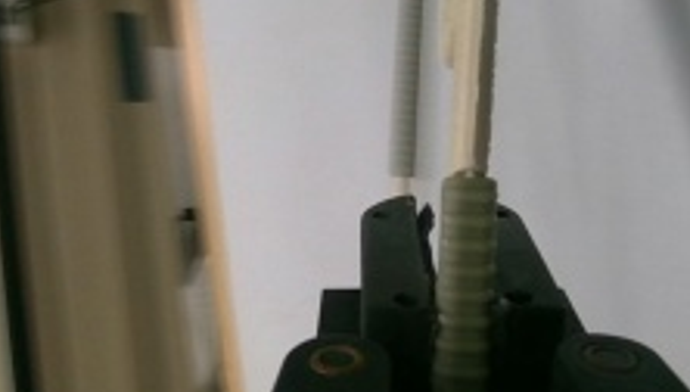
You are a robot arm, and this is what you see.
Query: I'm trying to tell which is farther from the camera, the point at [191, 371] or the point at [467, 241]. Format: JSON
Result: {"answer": "point at [191, 371]"}
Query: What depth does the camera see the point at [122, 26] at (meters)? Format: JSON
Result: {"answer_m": 1.57}
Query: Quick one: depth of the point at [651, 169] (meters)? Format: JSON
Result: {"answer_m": 0.21}
